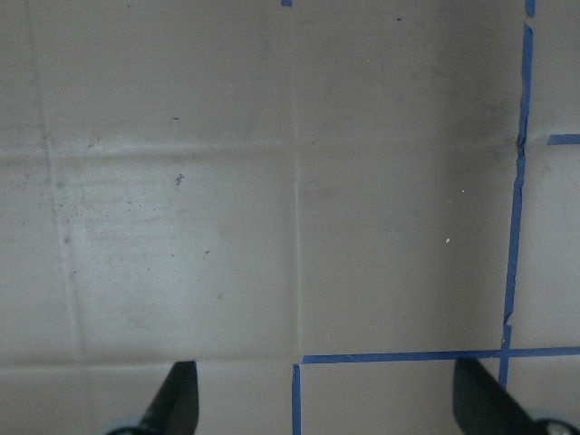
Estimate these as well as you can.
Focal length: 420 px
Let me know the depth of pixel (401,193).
17.3 inches
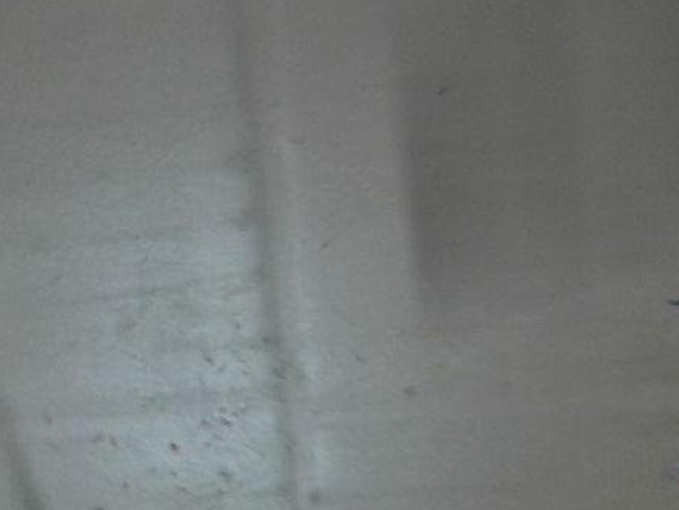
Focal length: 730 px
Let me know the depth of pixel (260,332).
9.9 inches
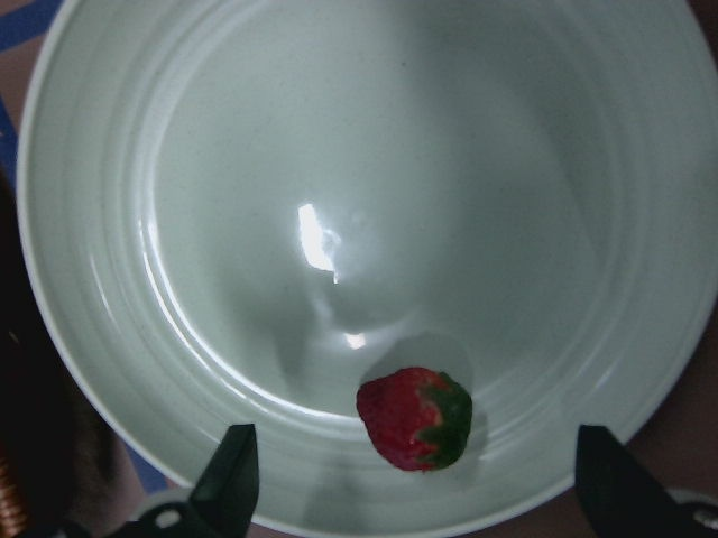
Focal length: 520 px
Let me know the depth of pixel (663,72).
5.5 inches
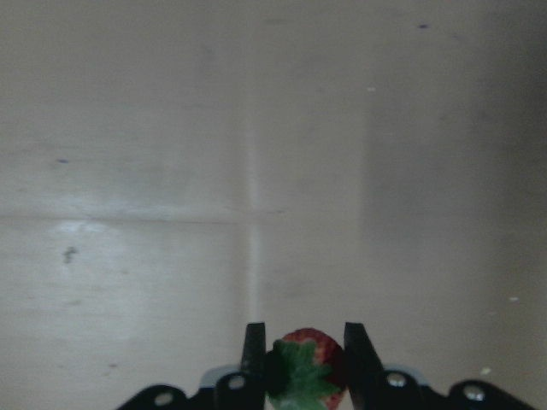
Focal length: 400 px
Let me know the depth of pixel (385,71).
9.4 inches
